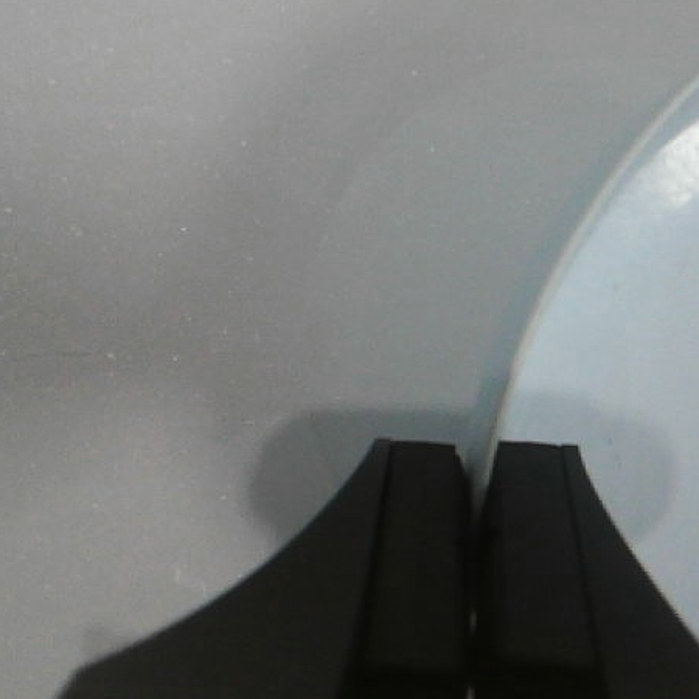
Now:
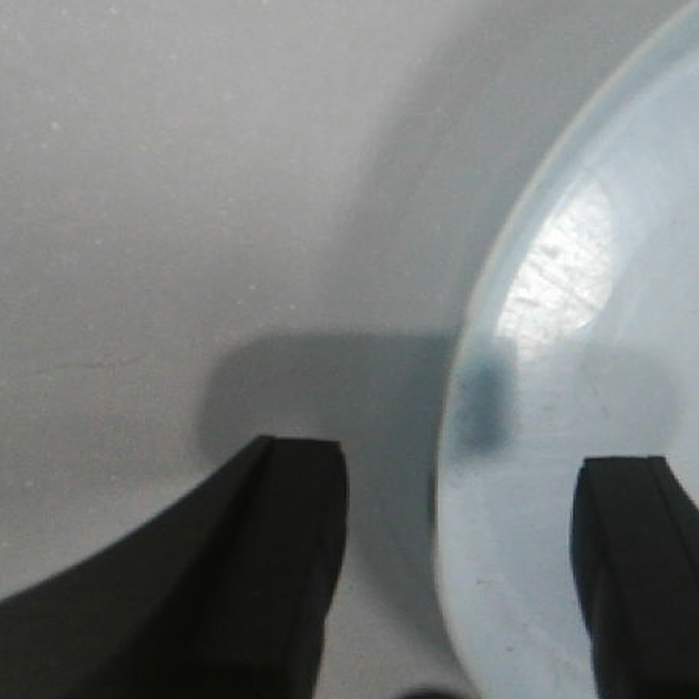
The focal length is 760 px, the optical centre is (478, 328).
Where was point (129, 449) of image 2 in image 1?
[97, 421]
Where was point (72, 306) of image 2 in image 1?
[51, 299]
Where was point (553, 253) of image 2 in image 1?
moved
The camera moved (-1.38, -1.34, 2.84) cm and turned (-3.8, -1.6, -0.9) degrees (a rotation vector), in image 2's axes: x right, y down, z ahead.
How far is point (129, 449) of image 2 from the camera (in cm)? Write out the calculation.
Same point in image 1: (97, 421)
Lens distortion: small
With the camera's turn undone = (97, 421) rotated by (3.8, 1.6, 0.9) degrees = (124, 364)
Parallax in y = 364 - 449 = -85 px
Pixels from centre = 364 - 328 = 36 px
Depth = (focal length * move down - pixels from centre * move ahead) / parallax = (760 * (-1.34) - 36 * 2.84) / (-85) = (-1018.4 - 102.24) / (-85) = -1120.64 / (-85) = 13.2 cm
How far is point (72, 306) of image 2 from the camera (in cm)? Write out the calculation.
Same point in image 1: (51, 299)
Lens distortion: small
With the camera's turn undone = (51, 299) rotated by (3.8, 1.6, 0.9) degrees = (77, 243)
Parallax in y = 243 - 306 = -63 px
Pixels from centre = 243 - 328 = -85 px
Depth = (focal length * move down - pixels from centre * move ahead) / parallax = (760 * (-1.34) - (-85) * 2.84) / (-63) = (-1018.4 - (-241.4)) / (-63) = -777 / (-63) = 12.3 cm
